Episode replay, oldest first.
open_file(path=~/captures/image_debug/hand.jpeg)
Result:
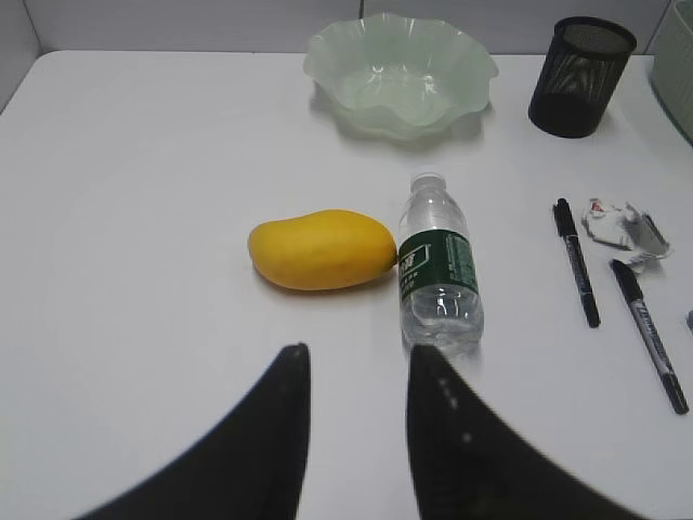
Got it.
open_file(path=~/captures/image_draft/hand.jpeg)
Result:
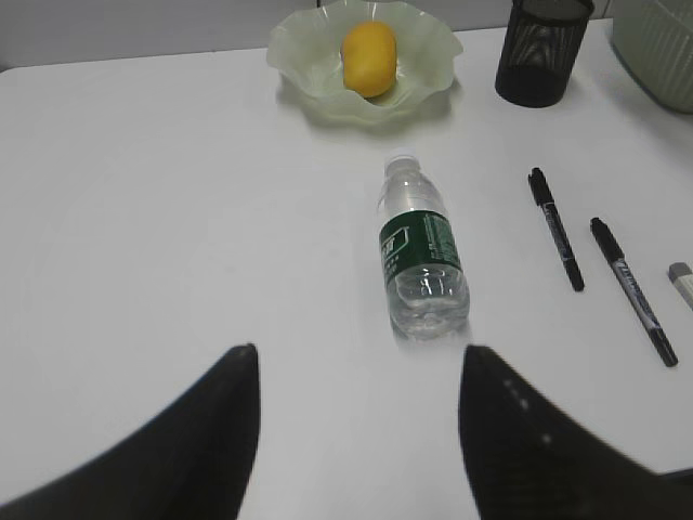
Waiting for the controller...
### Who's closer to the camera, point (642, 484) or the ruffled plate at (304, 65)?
Point (642, 484)

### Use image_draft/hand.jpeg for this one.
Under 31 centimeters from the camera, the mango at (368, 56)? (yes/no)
No

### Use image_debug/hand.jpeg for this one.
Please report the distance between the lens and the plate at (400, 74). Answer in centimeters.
Approx. 66.3 centimeters

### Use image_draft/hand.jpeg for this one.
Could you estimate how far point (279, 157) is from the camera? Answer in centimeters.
Approx. 54.5 centimeters

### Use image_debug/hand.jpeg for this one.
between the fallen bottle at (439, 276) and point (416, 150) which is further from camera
Point (416, 150)

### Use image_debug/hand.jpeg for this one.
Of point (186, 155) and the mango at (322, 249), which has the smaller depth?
The mango at (322, 249)

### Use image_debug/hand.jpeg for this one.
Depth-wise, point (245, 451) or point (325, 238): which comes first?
Point (245, 451)

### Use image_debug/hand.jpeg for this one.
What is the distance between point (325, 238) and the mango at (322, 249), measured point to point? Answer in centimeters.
Approx. 0.9 centimeters

